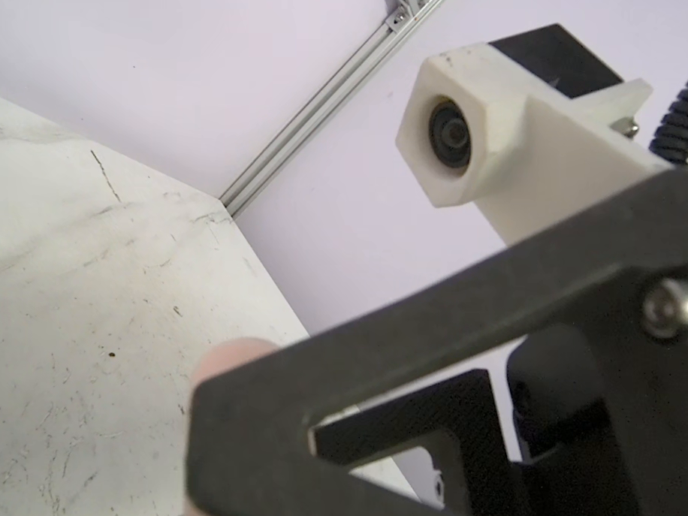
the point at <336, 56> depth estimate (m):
0.74
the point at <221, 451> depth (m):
0.06
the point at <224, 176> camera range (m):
0.78
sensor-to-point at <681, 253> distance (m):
0.07
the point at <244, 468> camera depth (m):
0.06
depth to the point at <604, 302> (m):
0.08
